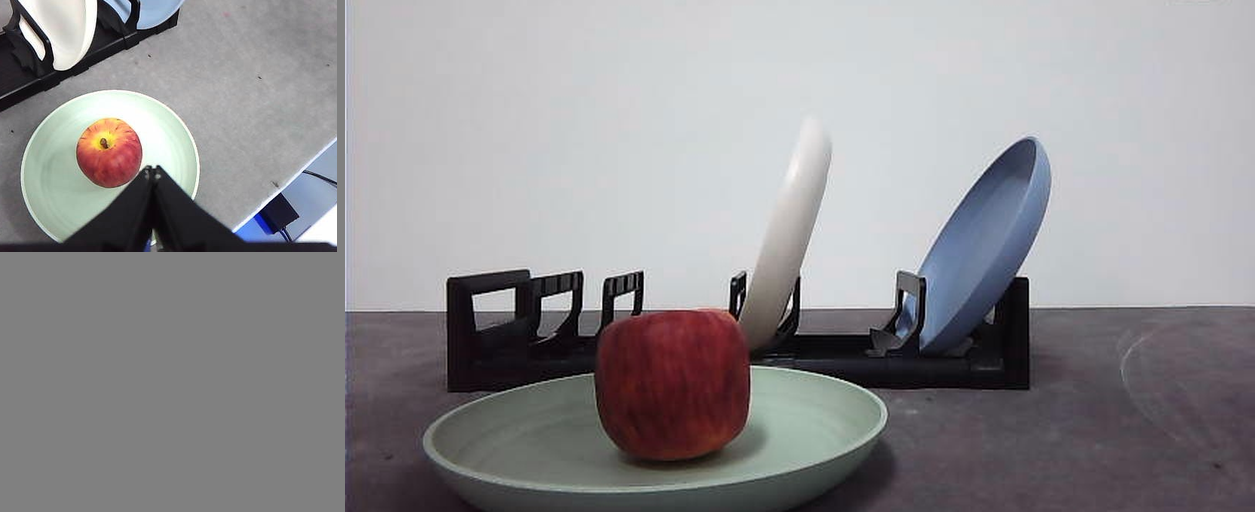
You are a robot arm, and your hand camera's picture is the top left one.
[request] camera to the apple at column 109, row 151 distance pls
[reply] Approx. 35 centimeters.
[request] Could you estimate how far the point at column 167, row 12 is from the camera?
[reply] Approx. 47 centimeters.
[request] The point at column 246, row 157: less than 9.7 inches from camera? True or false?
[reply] False.
